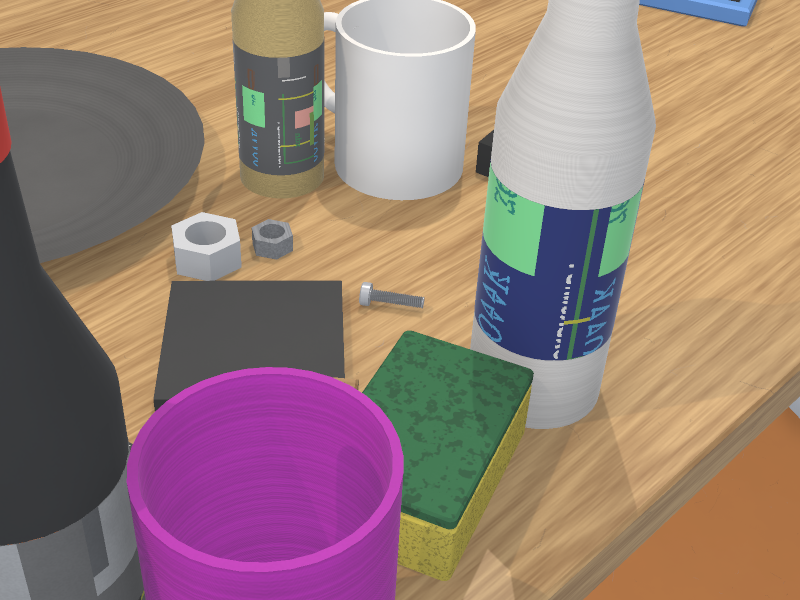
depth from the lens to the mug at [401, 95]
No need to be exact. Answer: 58 cm.
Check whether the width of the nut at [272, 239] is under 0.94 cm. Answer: nope
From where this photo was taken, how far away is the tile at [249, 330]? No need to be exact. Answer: 52 cm or so.
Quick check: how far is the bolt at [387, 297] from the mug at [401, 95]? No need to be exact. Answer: Approximately 11 cm.
